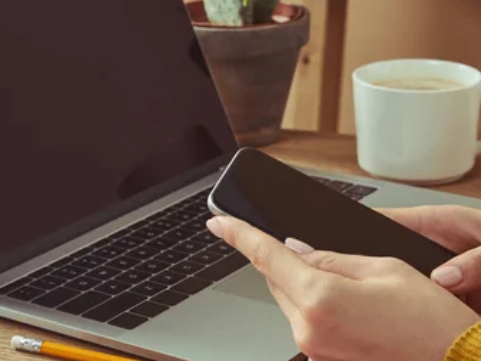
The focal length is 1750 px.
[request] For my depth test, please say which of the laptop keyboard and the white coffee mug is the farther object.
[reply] the white coffee mug
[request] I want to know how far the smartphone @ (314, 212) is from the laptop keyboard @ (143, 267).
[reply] Close to 4.7 in.
